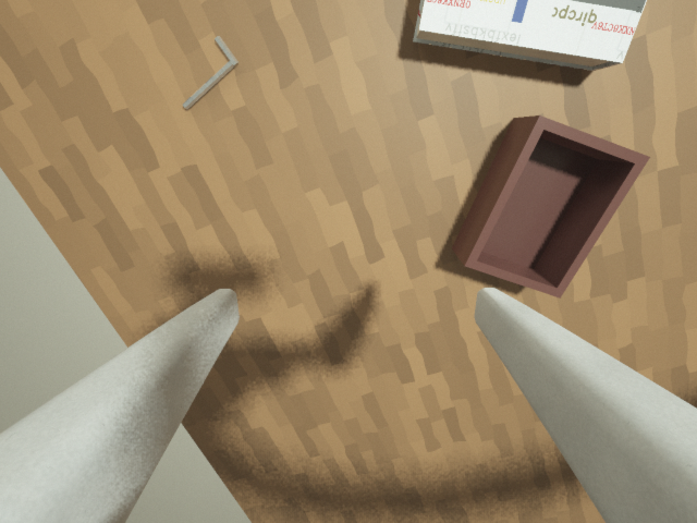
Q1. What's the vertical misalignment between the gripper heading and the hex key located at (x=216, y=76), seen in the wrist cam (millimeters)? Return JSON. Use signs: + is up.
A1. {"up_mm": 108}

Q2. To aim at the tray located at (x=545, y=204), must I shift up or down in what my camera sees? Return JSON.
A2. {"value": "up"}

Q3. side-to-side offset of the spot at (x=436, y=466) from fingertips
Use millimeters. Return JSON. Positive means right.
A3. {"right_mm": 88}

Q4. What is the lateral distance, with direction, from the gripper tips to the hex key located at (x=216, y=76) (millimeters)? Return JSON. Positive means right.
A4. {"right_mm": -93}

